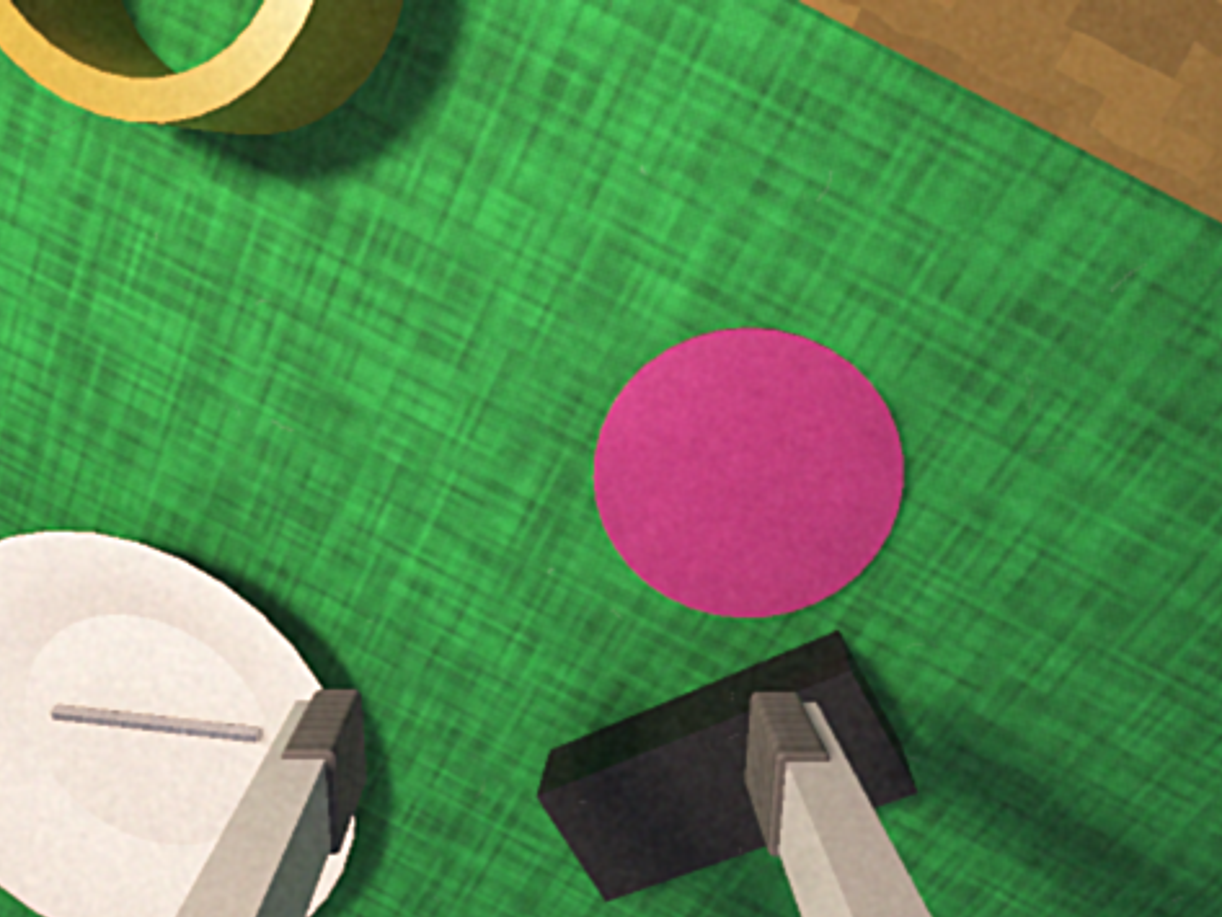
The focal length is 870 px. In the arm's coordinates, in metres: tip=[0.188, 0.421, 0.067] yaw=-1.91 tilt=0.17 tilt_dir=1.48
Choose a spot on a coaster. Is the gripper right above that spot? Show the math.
Coaster: pixel (747, 471)
Where the gripper would land: (611, 545)
Error right in the picture ≈ 0.039 m
Error up in the picture ≈ 0.028 m
Picture right, in the arm's axes = (cos(yaw), sin(yaw)) = (cos(-1.91), sin(-1.91)) = (-0.333, -0.943)
Picture up, in the arm's axes = (-sin(yaw), cos(yaw)) = (0.943, -0.333)
Move = error right × picture right + error up × picture up = 0.039 × (-0.333, -0.943) + 0.028 × (0.943, -0.333) = (0.013, -0.046) m
Goal = tip + move = (0.188, 0.421) + (0.013, -0.046) = (0.201, 0.375) m
Distance to move = √(0.013² + (-0.046)²) = 0.048 m
Lined up (within 0.02 m)? 0.048 ≥ 0.02, so no
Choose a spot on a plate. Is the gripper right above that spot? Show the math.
Plate: pixel (89, 786)
Where the gripper would land: (611, 545)
Error right in the picture ≈ -0.190 m
Error up in the picture ≈ -0.110 m
Picture right, in the arm's axes = (cos(yaw), sin(yaw)) = (cos(-1.91), sin(-1.91)) = (-0.333, -0.943)
Picture up, in the arm's axes = (-sin(yaw), cos(yaw)) = (0.943, -0.333)
Move = error right × picture right + error up × picture up = -0.190 × (-0.333, -0.943) + (-0.110) × (0.943, -0.333) = (-0.040, 0.216) m
Goal = tip + move = (0.188, 0.421) + (-0.040, 0.216) = (0.148, 0.637) m
Distance to move = √((-0.040)² + 0.216²) = 0.220 m
Lined up (within 0.02 m)? 0.220 ≥ 0.02, so no
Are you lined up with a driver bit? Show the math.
Driver bit: pixel (158, 724)
Where the gripper would land: (611, 545)
Error right in the picture ≈ -0.154 m
Error up in the picture ≈ -0.075 m
Picture right, in the arm's axes = (cos(yaw), sin(yaw)) = (cos(-1.91), sin(-1.91)) = (-0.333, -0.943)
Picture up, in the arm's axes = (-sin(yaw), cos(yaw)) = (0.943, -0.333)
Move = error right × picture right + error up × picture up = -0.154 × (-0.333, -0.943) + (-0.075) × (0.943, -0.333) = (-0.019, 0.170) m
Goal = tip + move = (0.188, 0.421) + (-0.019, 0.170) = (0.169, 0.591) m
Distance to move = √((-0.019)² + 0.170²) = 0.171 m
Lined up (within 0.02 m)? 0.171 ≥ 0.02, so no
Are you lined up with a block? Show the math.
Block: pixel (691, 771)
Where the gripper would land: (611, 545)
Error right in the picture ≈ 0.028 m
Error up in the picture ≈ -0.059 m
Picture right, in the arm's axes = (cos(yaw), sin(yaw)) = (cos(-1.91), sin(-1.91)) = (-0.333, -0.943)
Picture up, in the arm's axes = (-sin(yaw), cos(yaw)) = (0.943, -0.333)
Move = error right × picture right + error up × picture up = 0.028 × (-0.333, -0.943) + (-0.059) × (0.943, -0.333) = (-0.065, -0.007) m
Goal = tip + move = (0.188, 0.421) + (-0.065, -0.007) = (0.123, 0.414) m
Distance to move = √((-0.065)² + (-0.007)²) = 0.065 m
Lined up (within 0.02 m)? 0.065 ≥ 0.02, so no
